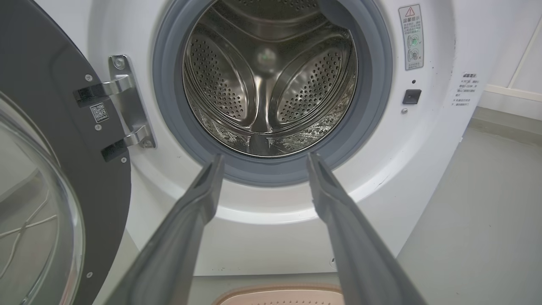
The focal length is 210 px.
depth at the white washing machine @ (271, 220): 421 mm
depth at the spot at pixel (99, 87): 245 mm
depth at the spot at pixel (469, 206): 732 mm
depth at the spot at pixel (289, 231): 434 mm
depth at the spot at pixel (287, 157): 435 mm
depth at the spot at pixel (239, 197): 409 mm
